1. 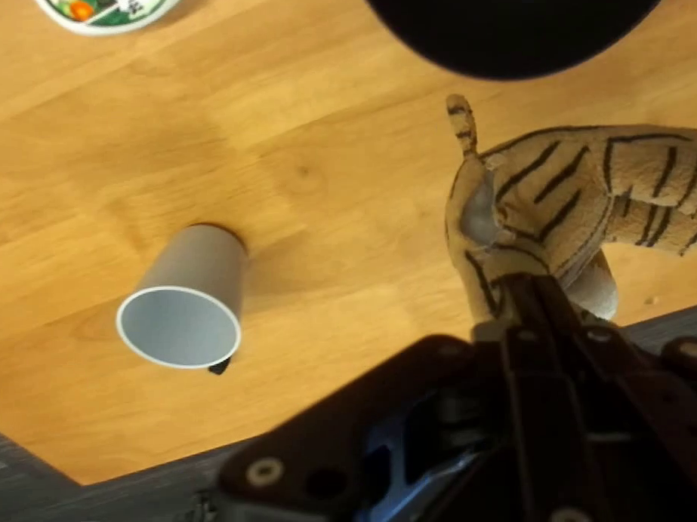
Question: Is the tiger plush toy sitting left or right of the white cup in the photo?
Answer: right

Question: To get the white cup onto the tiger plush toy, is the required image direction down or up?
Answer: up

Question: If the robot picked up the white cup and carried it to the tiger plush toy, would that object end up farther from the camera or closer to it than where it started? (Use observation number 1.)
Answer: closer

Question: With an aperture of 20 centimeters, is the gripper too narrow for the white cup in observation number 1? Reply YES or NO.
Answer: NO.

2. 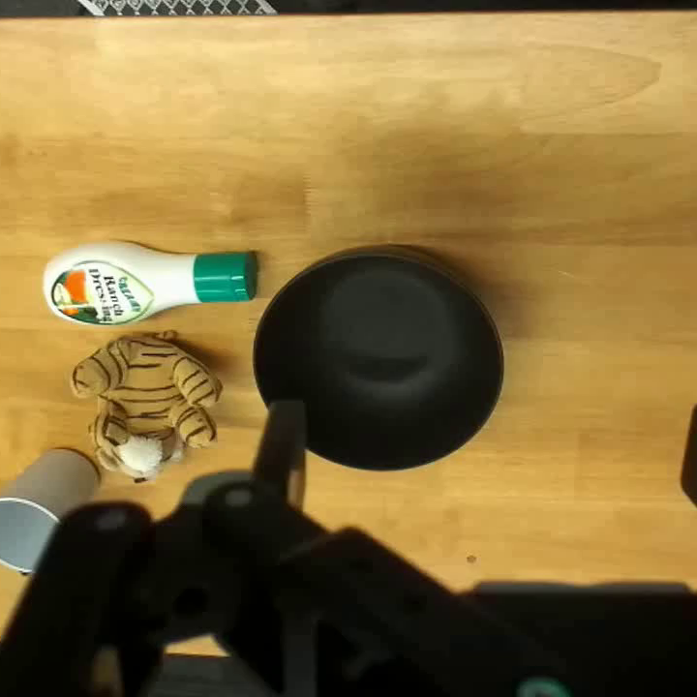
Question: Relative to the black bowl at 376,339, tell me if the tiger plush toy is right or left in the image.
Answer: left

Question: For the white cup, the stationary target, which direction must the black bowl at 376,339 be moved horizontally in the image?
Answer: left

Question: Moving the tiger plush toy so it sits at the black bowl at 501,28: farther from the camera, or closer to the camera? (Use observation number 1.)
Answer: farther

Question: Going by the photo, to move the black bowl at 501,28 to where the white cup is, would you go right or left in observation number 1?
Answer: left

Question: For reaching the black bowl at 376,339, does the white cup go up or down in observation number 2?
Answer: up

